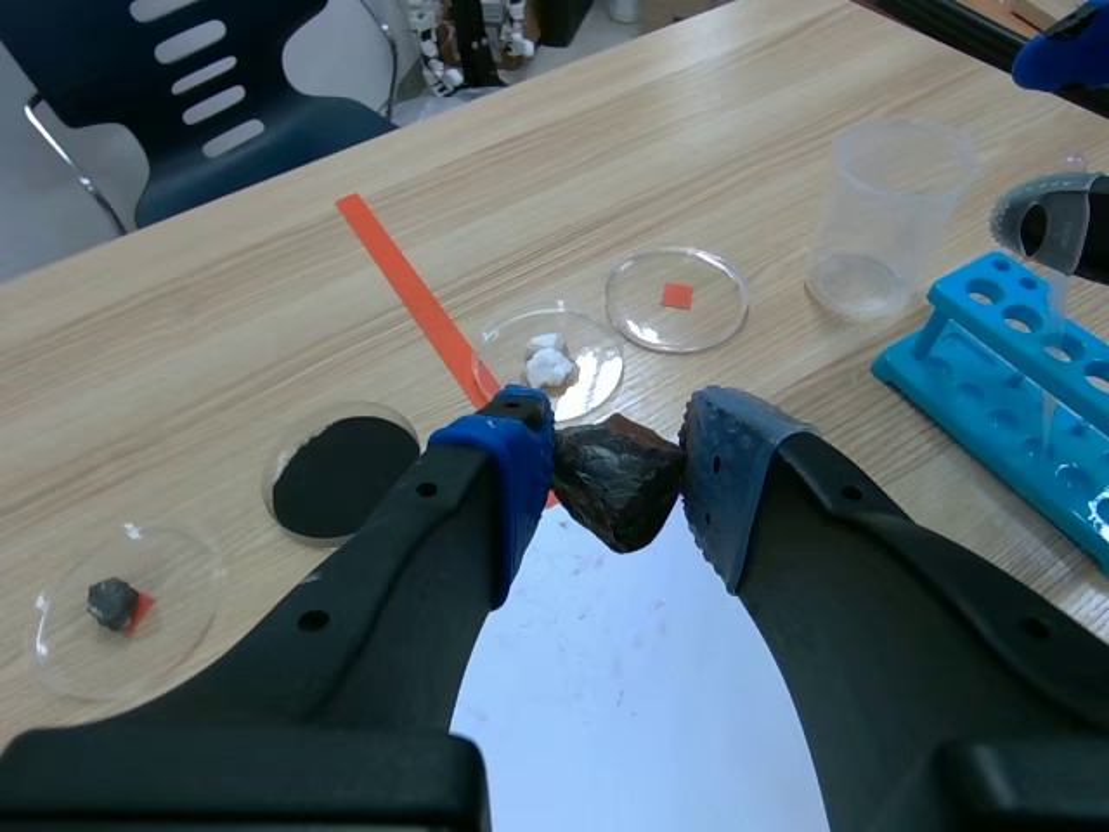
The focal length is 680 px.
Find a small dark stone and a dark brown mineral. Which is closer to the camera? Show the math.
Small dark stone: pixel (111, 604), depth ≈ 32.3 cm
Dark brown mineral: pixel (616, 484), depth ≈ 13.4 cm
Depths: 13.4 < 32.3
Answer: dark brown mineral
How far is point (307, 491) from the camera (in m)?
0.37
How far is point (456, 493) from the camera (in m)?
0.10
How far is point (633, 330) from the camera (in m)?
0.43
